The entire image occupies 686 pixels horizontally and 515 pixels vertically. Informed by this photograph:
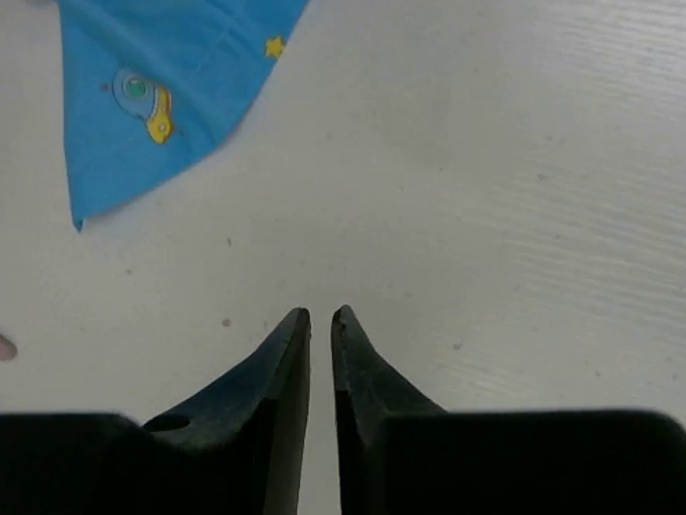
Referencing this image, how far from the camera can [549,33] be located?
22.7 centimetres

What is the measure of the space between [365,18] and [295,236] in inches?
4.36

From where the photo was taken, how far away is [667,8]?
0.212 meters

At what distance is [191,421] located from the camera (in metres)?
0.075

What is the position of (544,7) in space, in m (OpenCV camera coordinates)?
(0.084, -0.105, 0.226)

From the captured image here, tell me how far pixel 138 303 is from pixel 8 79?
0.157 meters

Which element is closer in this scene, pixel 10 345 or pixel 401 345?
pixel 401 345

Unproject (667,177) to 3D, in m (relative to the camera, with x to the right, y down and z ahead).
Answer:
(0.134, -0.033, 0.224)

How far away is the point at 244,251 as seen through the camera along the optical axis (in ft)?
0.973

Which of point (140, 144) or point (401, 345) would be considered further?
point (140, 144)

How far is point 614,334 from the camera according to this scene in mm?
244

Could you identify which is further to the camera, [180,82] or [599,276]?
[180,82]

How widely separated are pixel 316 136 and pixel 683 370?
0.198 m

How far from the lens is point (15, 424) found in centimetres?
3.4

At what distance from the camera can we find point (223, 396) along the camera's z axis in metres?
0.088

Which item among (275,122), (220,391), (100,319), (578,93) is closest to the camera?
(220,391)

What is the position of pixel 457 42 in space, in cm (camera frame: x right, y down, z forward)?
(5.0, -9.5, 24.0)

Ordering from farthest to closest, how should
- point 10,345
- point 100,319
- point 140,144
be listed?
1. point 10,345
2. point 100,319
3. point 140,144

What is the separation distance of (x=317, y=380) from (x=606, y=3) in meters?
0.223

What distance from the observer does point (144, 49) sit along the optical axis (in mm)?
280

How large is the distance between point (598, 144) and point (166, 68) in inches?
8.32

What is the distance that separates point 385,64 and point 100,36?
161mm

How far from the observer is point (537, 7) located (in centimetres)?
22.7
